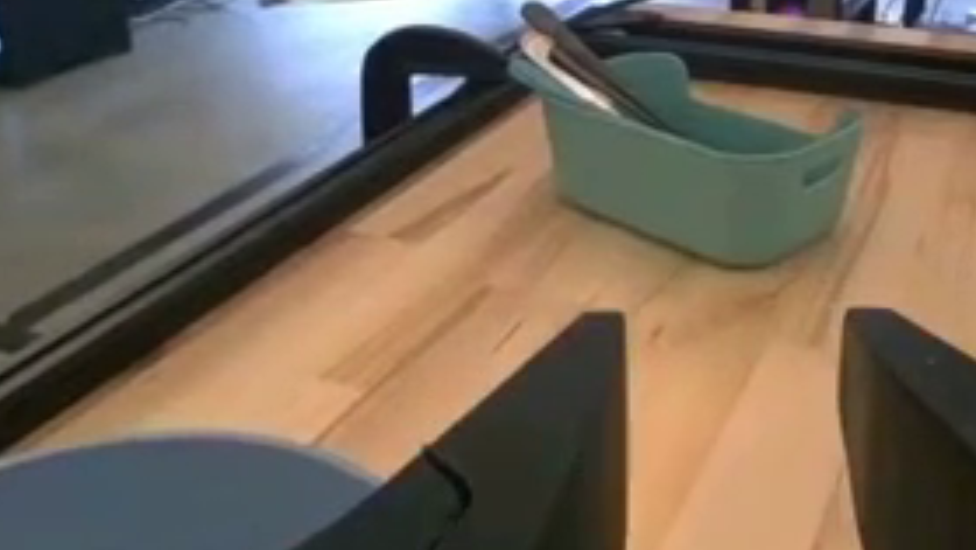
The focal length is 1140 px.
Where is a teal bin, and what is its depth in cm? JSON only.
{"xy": [729, 190], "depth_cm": 49.8}
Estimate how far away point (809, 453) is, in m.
0.393
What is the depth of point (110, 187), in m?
2.676
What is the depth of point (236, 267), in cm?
49.5
